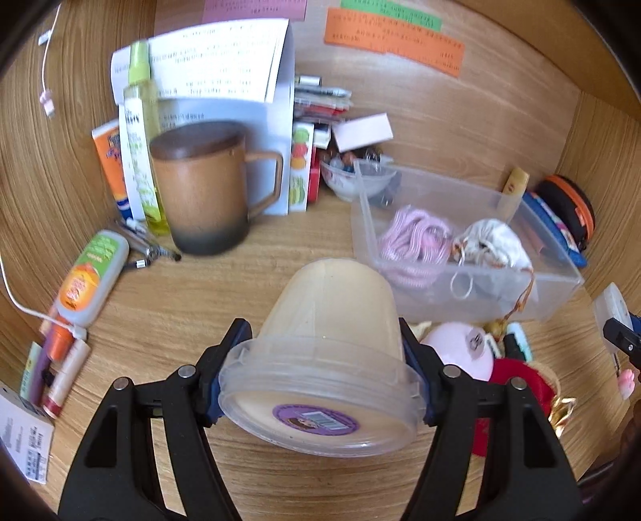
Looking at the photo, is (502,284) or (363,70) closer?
(502,284)

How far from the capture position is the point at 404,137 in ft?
1.101

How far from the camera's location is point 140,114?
0.493 ft

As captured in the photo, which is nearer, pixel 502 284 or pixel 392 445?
pixel 392 445

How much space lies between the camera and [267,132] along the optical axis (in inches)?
8.65

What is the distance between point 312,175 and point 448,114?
25.2 centimetres

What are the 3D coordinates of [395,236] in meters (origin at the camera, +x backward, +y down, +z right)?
(-0.241, -0.023, 0.076)

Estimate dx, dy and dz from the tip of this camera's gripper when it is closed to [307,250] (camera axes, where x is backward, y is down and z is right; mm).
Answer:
(-120, -44, -12)

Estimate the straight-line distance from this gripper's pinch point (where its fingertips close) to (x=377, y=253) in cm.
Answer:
5.3

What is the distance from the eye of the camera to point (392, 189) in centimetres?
27.9

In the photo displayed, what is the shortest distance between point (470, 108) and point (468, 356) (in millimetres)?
376

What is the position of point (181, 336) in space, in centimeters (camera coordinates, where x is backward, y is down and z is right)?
(-16.3, 6.0, -10.8)

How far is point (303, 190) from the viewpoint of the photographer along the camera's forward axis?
0.281 metres

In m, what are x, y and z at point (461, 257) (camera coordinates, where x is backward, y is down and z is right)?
(-0.216, -0.002, 0.141)

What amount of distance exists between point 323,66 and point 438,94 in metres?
0.178

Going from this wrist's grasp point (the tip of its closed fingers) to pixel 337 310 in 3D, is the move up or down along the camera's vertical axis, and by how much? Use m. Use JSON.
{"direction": "up", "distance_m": 0.018}

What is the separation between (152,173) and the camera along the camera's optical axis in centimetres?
19.0

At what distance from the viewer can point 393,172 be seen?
0.260m

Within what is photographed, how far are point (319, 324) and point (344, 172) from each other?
0.236 m

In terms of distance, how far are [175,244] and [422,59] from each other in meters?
0.405

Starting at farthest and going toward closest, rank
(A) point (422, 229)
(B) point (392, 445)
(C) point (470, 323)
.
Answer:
(A) point (422, 229) → (C) point (470, 323) → (B) point (392, 445)

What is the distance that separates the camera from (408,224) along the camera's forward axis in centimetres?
25.8

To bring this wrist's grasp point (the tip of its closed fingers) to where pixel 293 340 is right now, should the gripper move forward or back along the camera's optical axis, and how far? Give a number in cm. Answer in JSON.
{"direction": "back", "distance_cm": 6.3}

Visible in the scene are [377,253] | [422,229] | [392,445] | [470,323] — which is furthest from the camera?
[422,229]

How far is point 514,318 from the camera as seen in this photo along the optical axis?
0.642ft

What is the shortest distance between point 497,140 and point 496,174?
2.82 inches
